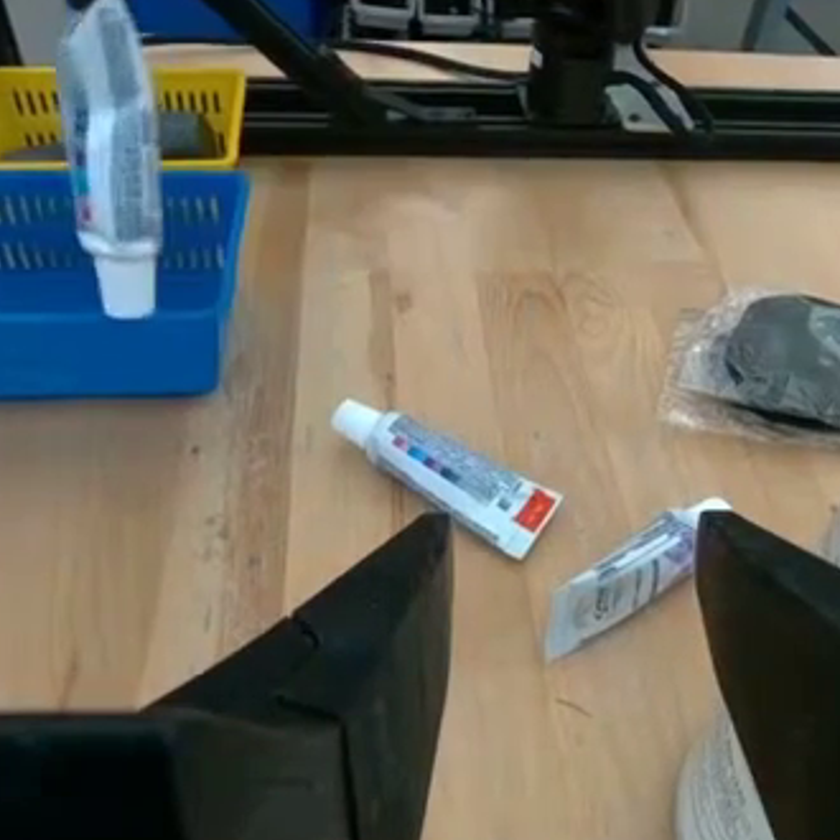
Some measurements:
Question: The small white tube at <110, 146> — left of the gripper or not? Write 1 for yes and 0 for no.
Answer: 1

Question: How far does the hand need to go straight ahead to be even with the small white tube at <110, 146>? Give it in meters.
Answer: about 0.140 m

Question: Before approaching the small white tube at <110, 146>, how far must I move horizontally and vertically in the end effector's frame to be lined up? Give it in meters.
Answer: left 0.116 m, up 0.043 m

